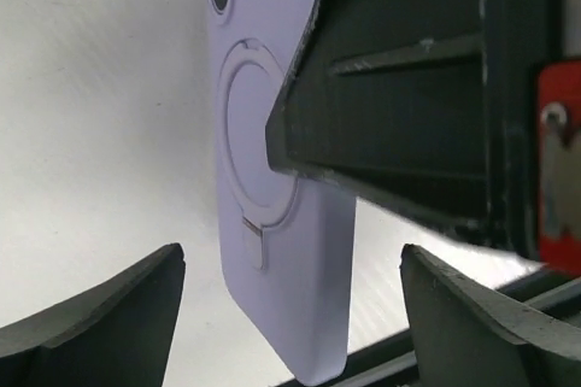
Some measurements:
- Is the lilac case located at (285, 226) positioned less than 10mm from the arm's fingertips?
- Nope.
